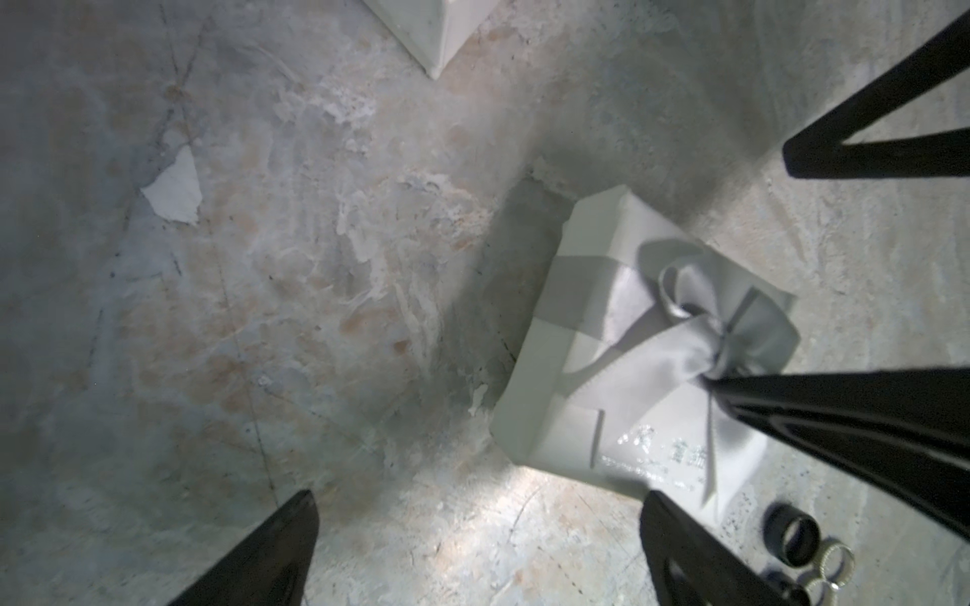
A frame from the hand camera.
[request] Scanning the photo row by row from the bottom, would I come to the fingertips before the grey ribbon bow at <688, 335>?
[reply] yes
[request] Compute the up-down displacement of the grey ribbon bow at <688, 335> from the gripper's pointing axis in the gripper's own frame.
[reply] 3.6 cm up
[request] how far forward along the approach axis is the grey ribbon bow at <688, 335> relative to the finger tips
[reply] ~2.4 cm
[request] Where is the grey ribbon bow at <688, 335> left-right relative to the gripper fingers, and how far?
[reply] 6.2 cm right
